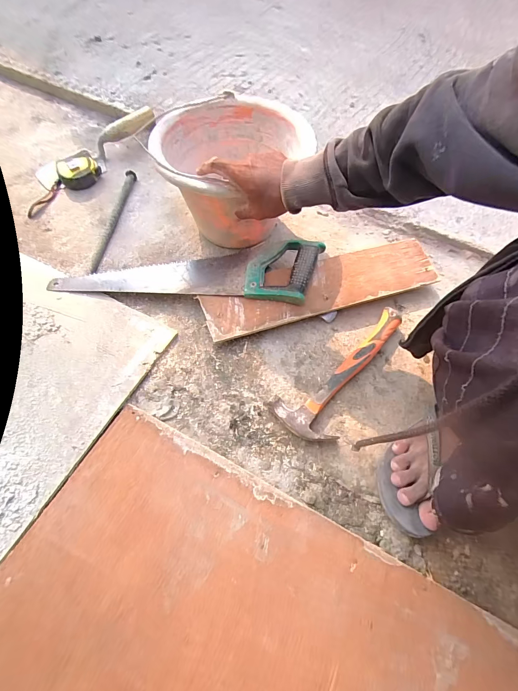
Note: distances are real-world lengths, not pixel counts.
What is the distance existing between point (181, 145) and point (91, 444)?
0.489 meters

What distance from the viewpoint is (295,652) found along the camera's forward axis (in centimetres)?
33.5

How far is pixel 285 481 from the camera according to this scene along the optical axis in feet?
1.406

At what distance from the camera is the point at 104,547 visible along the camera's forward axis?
37.0 cm

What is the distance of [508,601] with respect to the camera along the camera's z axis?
1.246 ft

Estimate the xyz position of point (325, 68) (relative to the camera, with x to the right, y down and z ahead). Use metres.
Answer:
(0.176, -0.732, 0.856)

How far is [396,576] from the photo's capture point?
1.242ft

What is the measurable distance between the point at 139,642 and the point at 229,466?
7.55 inches

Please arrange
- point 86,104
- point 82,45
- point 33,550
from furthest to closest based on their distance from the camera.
point 82,45
point 86,104
point 33,550

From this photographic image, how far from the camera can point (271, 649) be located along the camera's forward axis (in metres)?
0.335

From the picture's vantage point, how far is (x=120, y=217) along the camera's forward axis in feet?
2.106

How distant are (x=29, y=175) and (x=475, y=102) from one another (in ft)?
2.568

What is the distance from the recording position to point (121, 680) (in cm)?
31.7

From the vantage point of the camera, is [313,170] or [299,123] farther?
[299,123]

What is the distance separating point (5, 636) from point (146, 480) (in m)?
0.187

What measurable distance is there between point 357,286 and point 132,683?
0.566m

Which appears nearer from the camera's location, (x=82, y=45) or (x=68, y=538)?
(x=68, y=538)

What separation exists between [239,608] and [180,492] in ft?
0.454

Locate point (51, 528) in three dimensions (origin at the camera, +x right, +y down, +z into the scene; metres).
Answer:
(-0.244, 0.215, 0.380)

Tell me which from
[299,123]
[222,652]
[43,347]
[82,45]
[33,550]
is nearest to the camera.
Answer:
[222,652]

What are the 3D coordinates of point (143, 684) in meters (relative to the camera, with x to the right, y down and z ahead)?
(-0.113, 0.331, 0.317)

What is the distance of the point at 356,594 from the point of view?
36.8cm

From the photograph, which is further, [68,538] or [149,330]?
[149,330]
